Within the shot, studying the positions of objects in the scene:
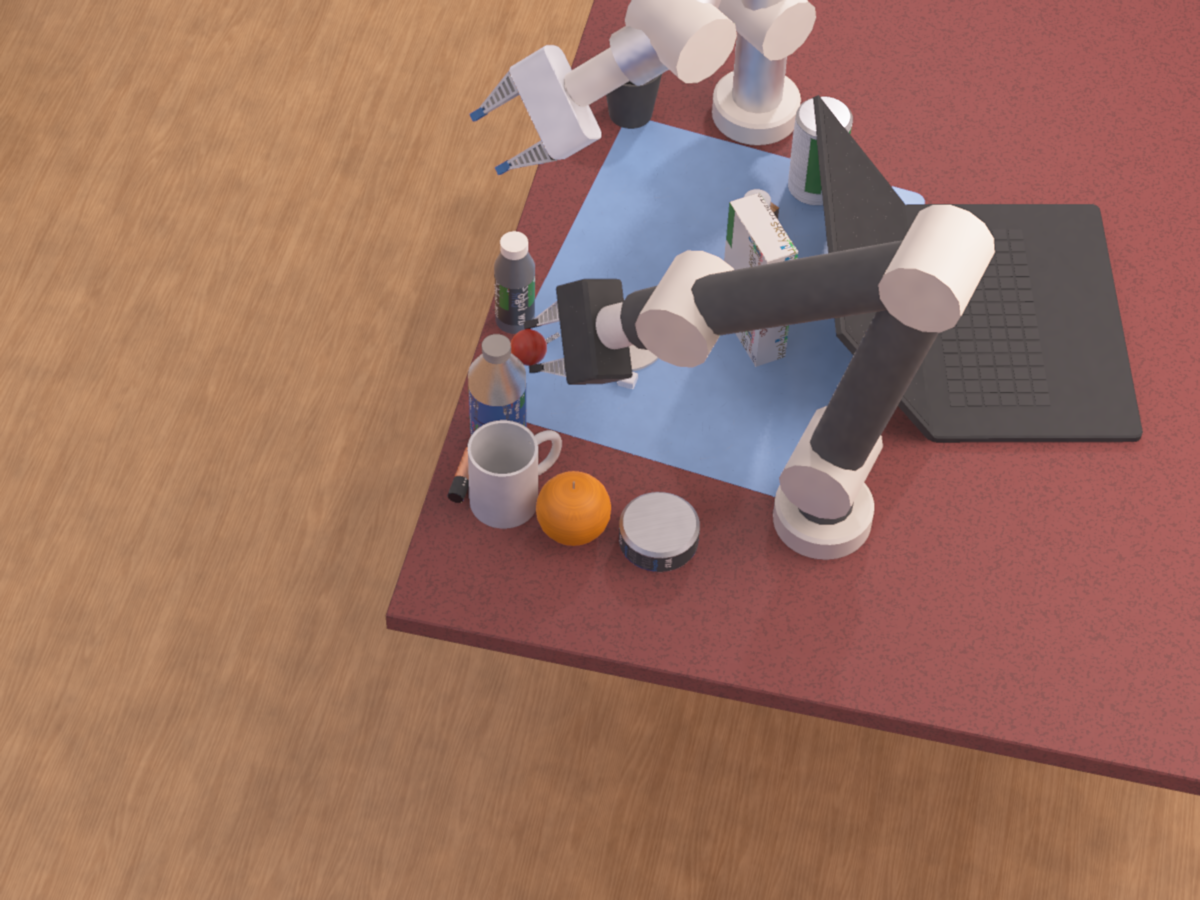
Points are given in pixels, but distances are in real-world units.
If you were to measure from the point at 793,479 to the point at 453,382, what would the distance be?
1.08 metres

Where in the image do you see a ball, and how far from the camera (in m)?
(529, 347), 2.611 m

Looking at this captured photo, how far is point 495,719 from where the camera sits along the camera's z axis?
3.17m

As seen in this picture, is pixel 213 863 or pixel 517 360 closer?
pixel 517 360

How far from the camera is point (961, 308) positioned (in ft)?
7.25

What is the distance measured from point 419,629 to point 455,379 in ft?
3.31

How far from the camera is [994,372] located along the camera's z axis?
2733 millimetres

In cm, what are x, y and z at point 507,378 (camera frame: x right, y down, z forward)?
(-9.7, -7.5, 257.0)

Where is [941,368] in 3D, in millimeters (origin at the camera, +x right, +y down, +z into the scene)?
(383, -91, 2736)

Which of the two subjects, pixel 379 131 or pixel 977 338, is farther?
pixel 379 131

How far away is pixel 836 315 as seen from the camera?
2.32 meters

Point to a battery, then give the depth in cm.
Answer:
(460, 481), 262.2 cm

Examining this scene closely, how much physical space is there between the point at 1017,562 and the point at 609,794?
74.4cm

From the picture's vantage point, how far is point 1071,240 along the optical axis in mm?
2856

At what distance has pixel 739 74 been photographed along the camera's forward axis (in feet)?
9.54

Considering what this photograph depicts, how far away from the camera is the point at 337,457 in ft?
11.24

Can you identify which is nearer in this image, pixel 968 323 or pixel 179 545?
pixel 968 323

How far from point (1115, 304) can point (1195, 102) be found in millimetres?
371

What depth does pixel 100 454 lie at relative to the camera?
3.42m
